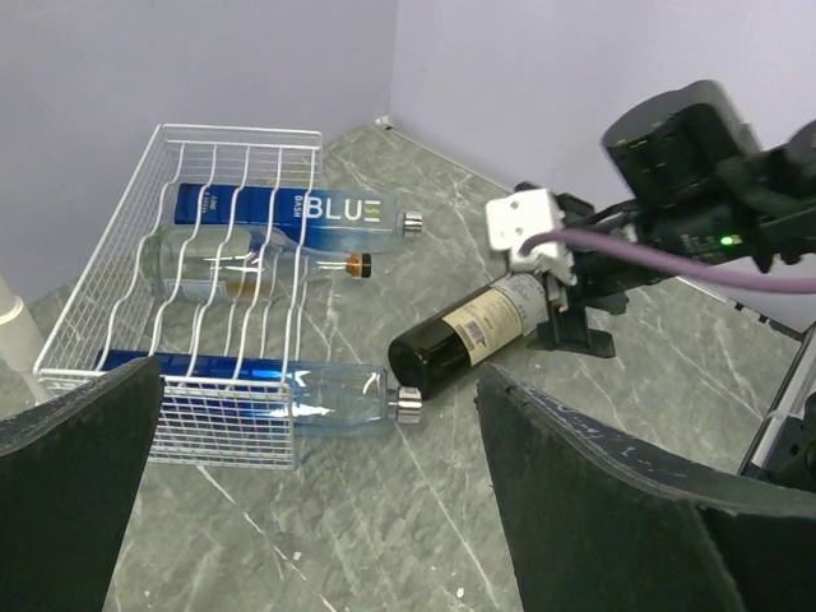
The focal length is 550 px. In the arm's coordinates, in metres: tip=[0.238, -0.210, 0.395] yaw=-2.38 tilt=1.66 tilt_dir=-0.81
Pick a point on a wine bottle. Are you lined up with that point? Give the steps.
Wine bottle: at (448, 343)
Going straight down, the gripper lands: below the picture
Offset right in the picture ≈ 0.119 m
Offset up in the picture ≈ 0.272 m
Picture right, in the arm's axes = (cos(yaw), sin(yaw)) = (cos(-2.38), sin(-2.38)) = (-0.724, -0.690)
Picture up, in the arm's axes = (-sin(yaw), cos(yaw)) = (0.690, -0.724)
Move = offset right · picture right + offset up · picture up = 0.119 · (-0.724, -0.690) + 0.272 · (0.690, -0.724) = (0.102, -0.279) m
New position = tip + move = (0.238, -0.210) + (0.102, -0.279) = (0.340, -0.489) m
Distance to move = √(0.102² + (-0.279)²) = 0.297 m
Lined up (within 0.02 m)? 0.297 ≥ 0.02, so no
